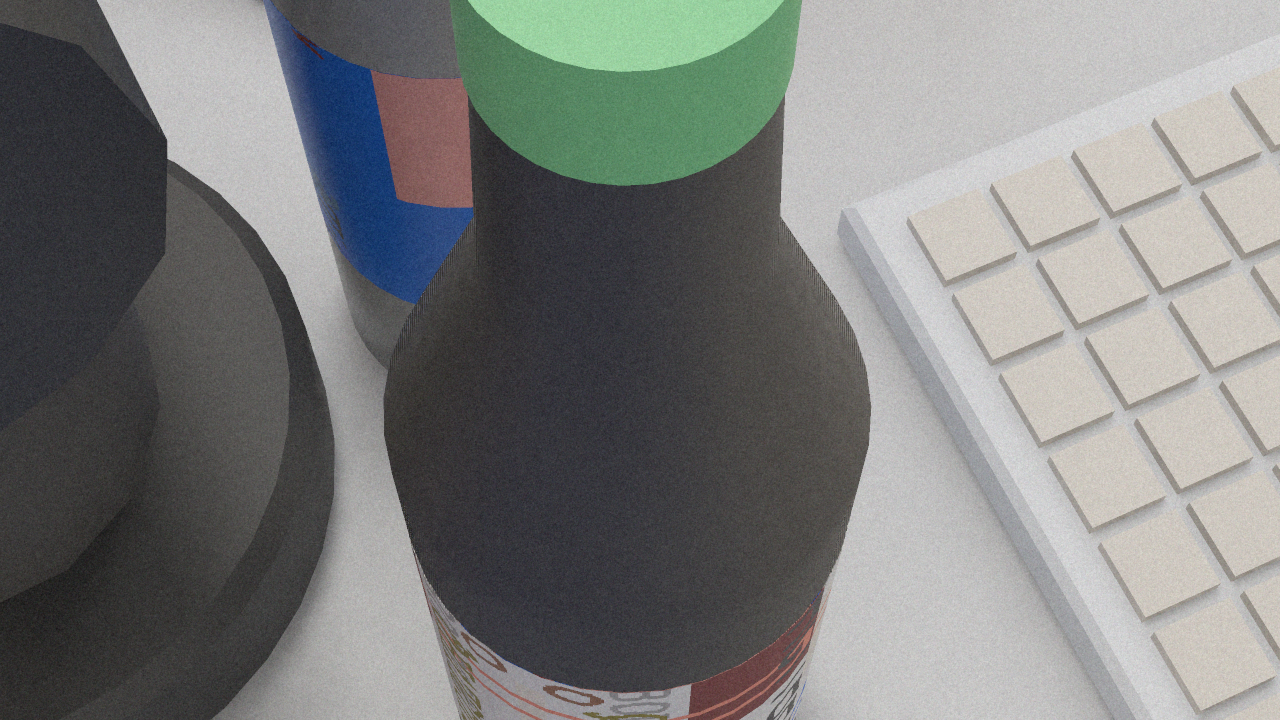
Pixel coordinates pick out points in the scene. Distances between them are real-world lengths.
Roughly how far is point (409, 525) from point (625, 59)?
10.6cm

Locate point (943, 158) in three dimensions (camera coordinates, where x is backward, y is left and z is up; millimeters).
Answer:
(-421, -65, 43)

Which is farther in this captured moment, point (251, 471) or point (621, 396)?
point (251, 471)

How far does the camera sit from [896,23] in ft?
1.431

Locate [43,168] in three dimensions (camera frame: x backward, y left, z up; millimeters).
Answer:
(-221, 66, 21)

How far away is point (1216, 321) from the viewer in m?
0.385

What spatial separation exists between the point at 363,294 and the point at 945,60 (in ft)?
0.470

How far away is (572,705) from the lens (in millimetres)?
259

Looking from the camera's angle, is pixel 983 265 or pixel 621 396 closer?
pixel 621 396

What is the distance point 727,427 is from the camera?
210mm

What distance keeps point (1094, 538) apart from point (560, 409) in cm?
18.9

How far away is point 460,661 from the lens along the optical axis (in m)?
0.275

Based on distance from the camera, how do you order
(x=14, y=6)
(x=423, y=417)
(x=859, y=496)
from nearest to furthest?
(x=14, y=6) < (x=423, y=417) < (x=859, y=496)

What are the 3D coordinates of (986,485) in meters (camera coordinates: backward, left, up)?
(-0.383, -0.067, -0.024)

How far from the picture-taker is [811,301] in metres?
0.220

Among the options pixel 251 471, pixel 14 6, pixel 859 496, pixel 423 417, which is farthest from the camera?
pixel 859 496

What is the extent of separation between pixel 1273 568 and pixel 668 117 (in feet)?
0.796

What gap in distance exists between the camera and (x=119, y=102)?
21.7cm

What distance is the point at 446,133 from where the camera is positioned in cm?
30.5

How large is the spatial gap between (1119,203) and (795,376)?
0.200m

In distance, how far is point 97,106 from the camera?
0.216 meters

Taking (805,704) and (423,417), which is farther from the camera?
(805,704)

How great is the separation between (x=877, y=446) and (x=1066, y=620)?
5.0 centimetres
